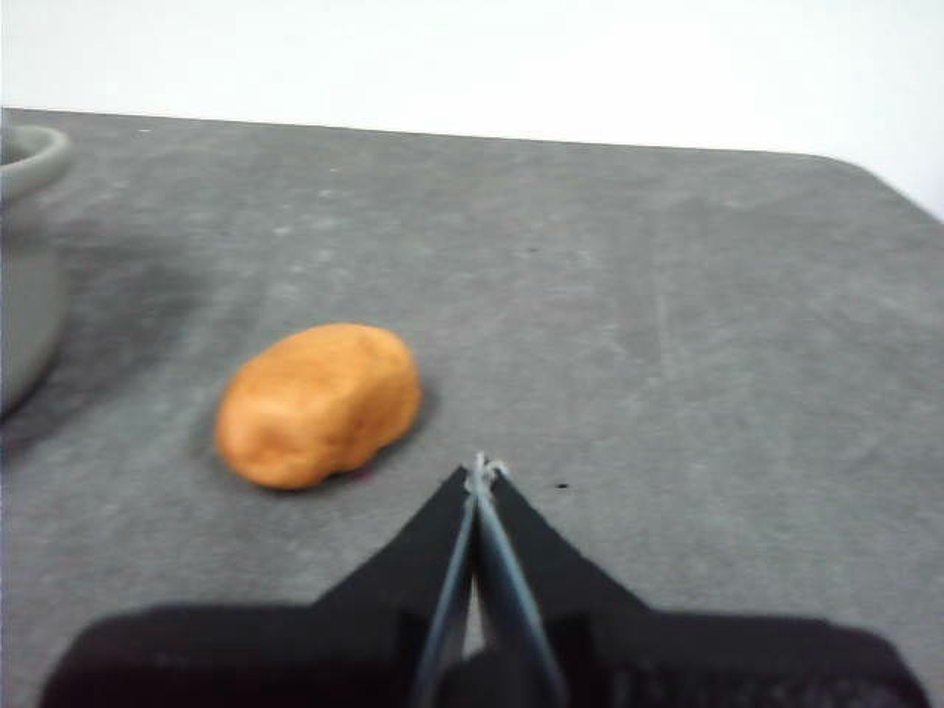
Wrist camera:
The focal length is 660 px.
(1) The potato — how wide is it in reality? Round it.
Solution: roughly 6 cm
(2) What is the true length of the potato, not its size in pixels? Round it.
Solution: roughly 9 cm
(3) Say the depth of the potato. Round it.
Solution: roughly 26 cm
